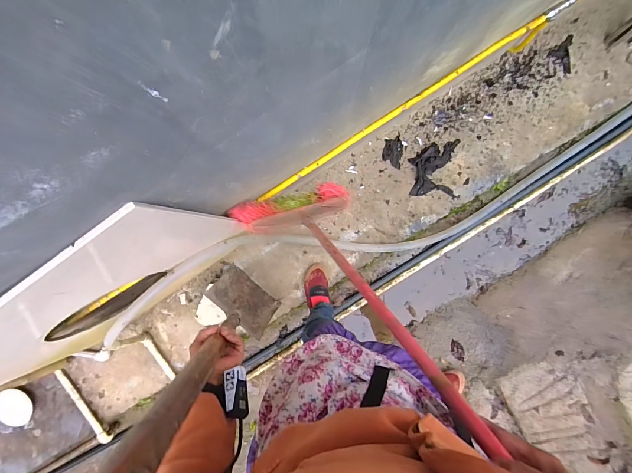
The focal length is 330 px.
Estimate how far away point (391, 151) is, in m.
1.258
